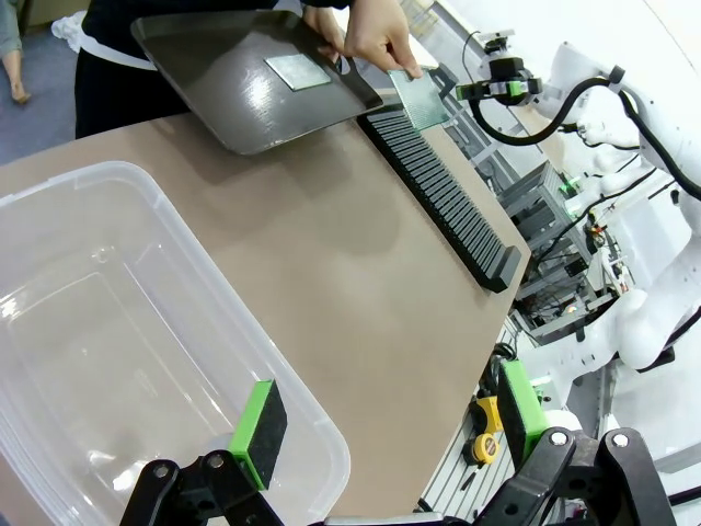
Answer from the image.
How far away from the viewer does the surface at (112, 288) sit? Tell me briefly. Somewhere near 33.8cm.
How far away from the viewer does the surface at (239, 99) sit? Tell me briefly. Somewhere near 50.1cm.
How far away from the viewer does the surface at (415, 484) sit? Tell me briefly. Somewhere near 46.5cm.
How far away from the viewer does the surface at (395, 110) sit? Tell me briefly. Somewhere near 90.0cm.
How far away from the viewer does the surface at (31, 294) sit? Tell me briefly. Somewhere near 27.8cm.
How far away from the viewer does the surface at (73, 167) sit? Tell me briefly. Somewhere near 35.3cm.
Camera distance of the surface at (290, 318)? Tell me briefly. 46.4cm.
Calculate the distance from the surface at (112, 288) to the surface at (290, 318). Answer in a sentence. It comes to 20.8cm.
